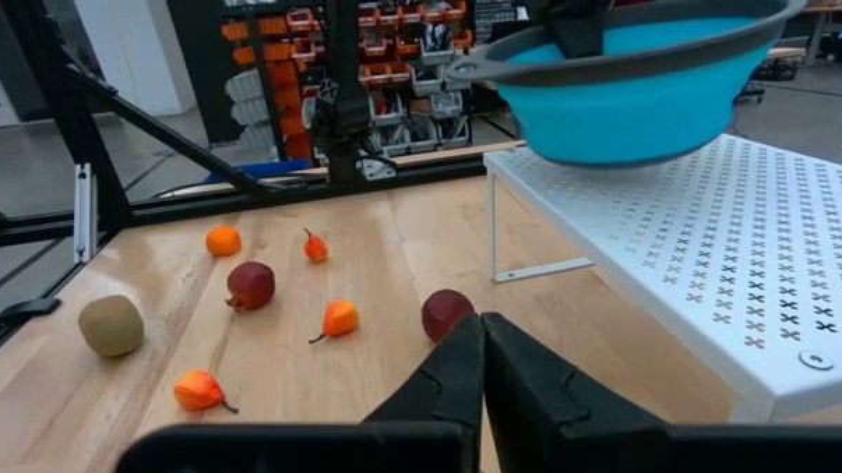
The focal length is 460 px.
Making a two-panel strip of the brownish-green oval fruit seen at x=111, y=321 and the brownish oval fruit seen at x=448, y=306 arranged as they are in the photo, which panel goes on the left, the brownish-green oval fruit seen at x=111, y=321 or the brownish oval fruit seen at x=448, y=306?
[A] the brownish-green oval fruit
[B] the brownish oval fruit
[A] the brownish-green oval fruit
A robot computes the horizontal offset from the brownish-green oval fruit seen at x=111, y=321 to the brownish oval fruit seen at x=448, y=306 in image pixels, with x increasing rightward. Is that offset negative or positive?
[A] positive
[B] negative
[A] positive
